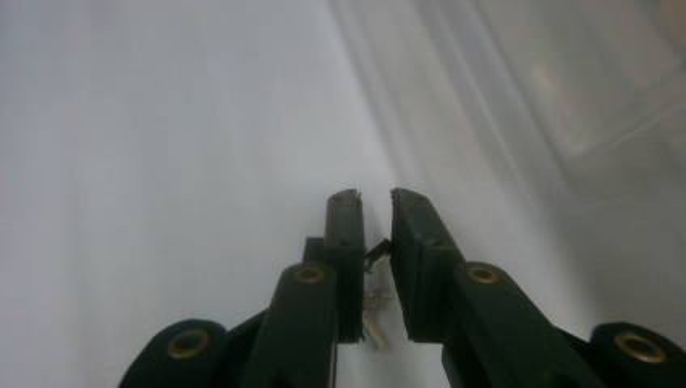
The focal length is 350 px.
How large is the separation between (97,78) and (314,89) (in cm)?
9.4

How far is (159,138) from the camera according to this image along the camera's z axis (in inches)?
5.49

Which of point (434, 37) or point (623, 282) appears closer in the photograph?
point (623, 282)

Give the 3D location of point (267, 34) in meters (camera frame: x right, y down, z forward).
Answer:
(-0.033, -0.070, 0.154)

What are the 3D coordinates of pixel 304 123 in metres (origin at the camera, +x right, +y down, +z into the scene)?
(-0.015, -0.028, 0.139)

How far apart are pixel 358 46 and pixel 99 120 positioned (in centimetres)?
11.1

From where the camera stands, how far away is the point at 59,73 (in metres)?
0.150

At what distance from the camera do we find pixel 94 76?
14.9cm

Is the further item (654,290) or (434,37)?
(434,37)

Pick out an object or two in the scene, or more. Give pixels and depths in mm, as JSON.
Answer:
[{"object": "silvery screw", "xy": [374, 337], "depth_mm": 112}]

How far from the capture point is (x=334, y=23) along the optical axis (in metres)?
0.154

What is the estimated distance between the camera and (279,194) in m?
0.130

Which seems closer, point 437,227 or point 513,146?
point 437,227

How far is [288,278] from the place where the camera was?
6.6 cm

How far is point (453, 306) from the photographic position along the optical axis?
0.067 metres

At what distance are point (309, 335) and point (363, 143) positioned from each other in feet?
0.307

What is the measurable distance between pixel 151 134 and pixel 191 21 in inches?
2.26

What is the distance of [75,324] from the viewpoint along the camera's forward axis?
0.118 metres
